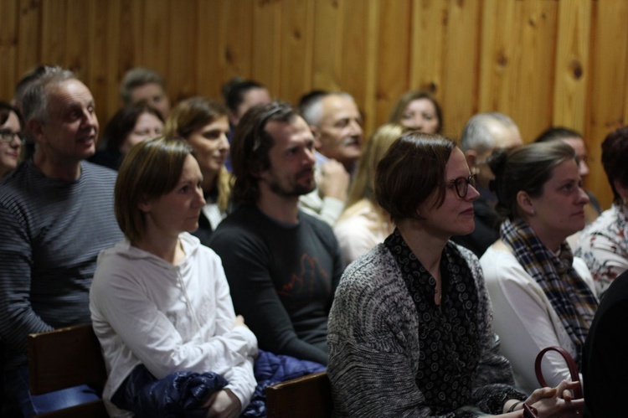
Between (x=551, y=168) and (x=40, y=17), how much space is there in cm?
392

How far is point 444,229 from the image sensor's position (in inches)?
75.2

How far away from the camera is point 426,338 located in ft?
6.09

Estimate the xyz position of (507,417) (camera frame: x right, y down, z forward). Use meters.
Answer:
(0.43, 0.47, 1.76)

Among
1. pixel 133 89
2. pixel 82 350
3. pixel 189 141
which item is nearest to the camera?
pixel 82 350

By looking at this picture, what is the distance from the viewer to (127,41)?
5113mm

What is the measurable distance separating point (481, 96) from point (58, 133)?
2.17 metres

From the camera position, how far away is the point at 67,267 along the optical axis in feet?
8.05

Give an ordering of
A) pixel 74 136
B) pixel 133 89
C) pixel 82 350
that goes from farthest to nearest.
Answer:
pixel 133 89, pixel 74 136, pixel 82 350

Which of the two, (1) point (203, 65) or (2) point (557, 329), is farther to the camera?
(1) point (203, 65)

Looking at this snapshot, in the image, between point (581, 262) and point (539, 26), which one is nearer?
point (581, 262)

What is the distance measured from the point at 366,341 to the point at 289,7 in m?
3.16

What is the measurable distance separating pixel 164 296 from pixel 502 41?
239 centimetres

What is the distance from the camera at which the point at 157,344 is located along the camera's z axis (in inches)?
80.1

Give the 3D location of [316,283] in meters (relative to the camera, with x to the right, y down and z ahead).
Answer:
(0.01, 0.25, 2.66)

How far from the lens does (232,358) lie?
217 centimetres

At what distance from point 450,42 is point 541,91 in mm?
535

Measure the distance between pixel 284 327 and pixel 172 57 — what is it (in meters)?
3.01

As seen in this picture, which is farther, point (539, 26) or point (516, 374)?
point (539, 26)

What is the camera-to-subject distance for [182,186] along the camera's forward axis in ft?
7.45

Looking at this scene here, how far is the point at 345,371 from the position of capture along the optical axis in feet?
5.89

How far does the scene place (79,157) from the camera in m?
2.61

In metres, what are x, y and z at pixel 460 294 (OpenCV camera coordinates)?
(0.36, 0.21, 1.95)
